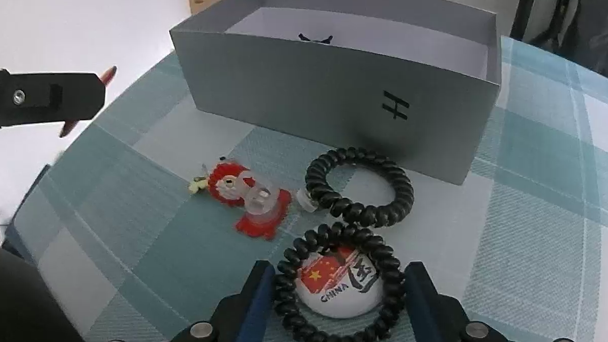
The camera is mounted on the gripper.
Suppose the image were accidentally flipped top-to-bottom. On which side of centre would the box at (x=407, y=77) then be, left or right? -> right
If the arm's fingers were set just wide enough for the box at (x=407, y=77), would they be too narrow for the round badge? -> no
